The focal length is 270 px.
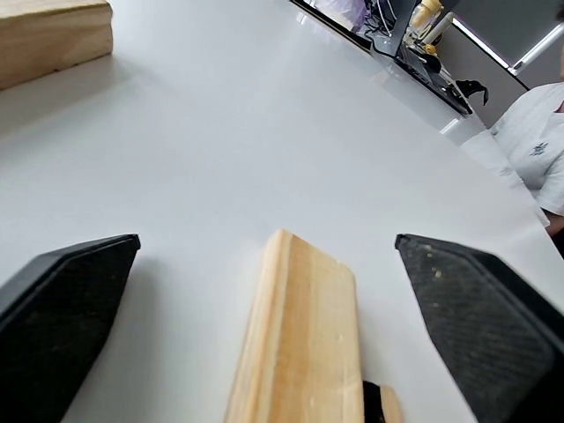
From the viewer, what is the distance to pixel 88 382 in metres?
0.074

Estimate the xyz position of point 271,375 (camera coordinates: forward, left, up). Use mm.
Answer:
(75, 1, -42)

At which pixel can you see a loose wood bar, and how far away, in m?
(300, 336), 0.086 m

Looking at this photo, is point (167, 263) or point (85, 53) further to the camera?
point (85, 53)

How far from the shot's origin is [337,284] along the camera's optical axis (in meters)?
0.108

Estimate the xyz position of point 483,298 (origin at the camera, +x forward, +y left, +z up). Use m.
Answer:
(0.060, -0.046, -0.016)

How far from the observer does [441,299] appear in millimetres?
74

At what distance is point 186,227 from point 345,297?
0.070 m

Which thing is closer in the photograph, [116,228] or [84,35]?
[116,228]

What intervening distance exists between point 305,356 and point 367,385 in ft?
0.111

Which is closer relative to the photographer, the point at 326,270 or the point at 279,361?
the point at 279,361

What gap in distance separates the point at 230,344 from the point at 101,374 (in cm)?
3.7

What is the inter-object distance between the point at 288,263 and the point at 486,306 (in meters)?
0.059

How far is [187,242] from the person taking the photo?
4.19 inches

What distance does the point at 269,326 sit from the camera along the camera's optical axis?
0.084 metres

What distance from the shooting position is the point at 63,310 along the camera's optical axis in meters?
0.063

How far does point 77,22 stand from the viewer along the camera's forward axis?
0.412 feet

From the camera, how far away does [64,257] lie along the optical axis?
0.065 metres
